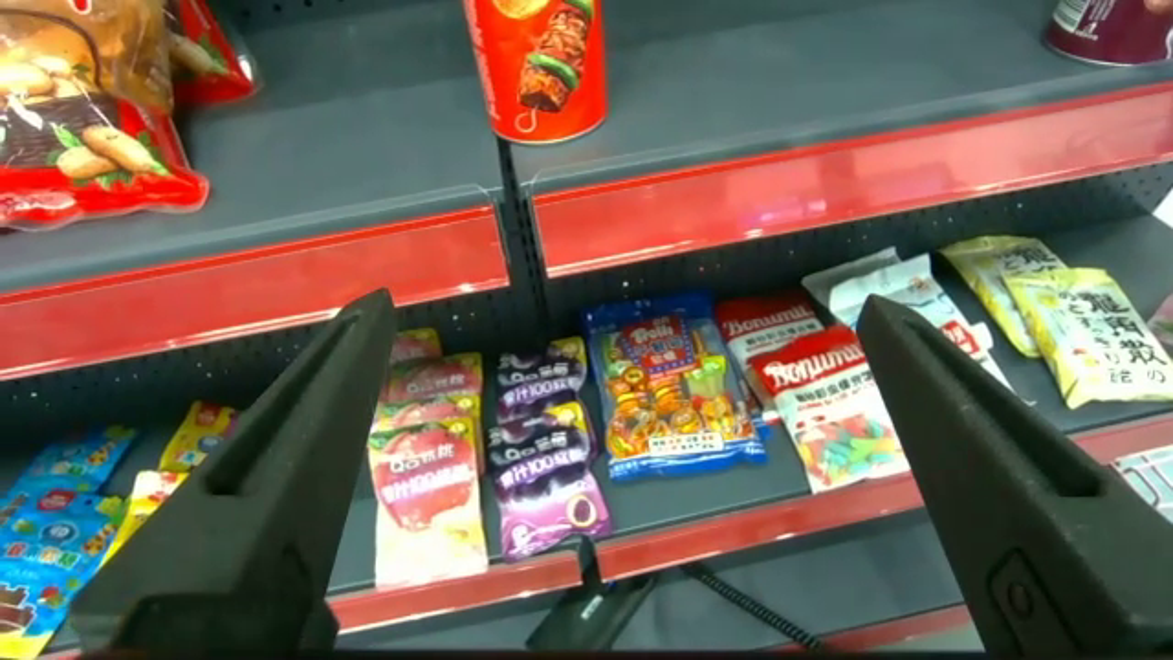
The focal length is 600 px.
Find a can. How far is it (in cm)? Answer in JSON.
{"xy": [536, 35], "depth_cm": 27.4}
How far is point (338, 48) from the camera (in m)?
0.435
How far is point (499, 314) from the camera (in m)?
0.723
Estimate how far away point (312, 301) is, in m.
0.290
